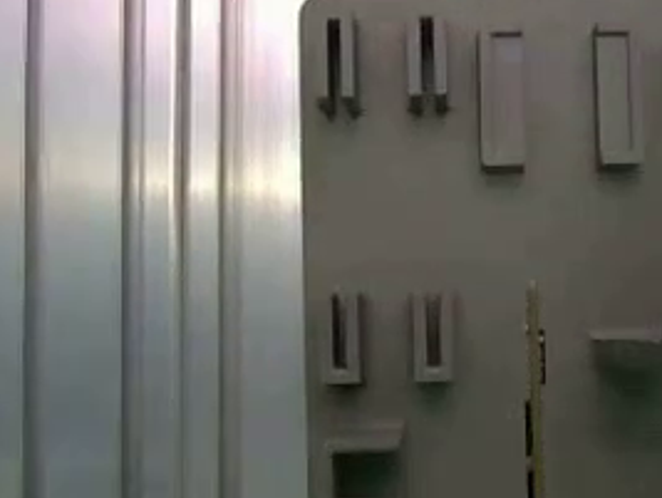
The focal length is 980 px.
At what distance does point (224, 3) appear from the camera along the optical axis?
43.0 cm

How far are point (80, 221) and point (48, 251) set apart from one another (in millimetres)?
18

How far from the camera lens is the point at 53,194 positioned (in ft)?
1.402

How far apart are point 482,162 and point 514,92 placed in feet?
0.100

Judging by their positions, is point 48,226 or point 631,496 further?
point 48,226

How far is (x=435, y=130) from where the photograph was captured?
404 mm

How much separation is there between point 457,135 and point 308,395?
4.80 inches

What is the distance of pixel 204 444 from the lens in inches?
16.18

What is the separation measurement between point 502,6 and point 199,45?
12.7 centimetres

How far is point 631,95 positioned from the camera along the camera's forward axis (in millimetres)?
385

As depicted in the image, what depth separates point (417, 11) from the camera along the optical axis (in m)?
0.409

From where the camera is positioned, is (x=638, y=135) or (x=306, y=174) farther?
(x=306, y=174)

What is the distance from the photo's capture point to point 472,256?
1.303 feet

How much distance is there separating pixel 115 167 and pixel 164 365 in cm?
8.4

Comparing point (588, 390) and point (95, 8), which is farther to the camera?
point (95, 8)

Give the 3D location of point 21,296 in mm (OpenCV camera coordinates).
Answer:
(-125, 20, 425)

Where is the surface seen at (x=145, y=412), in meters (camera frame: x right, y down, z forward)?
(-0.075, 0.068, 0.415)

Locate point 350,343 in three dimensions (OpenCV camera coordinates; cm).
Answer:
(0.8, 3.6, 38.0)

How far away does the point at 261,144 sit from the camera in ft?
1.375

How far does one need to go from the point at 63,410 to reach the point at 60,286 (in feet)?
0.167

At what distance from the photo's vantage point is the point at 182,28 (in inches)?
16.92
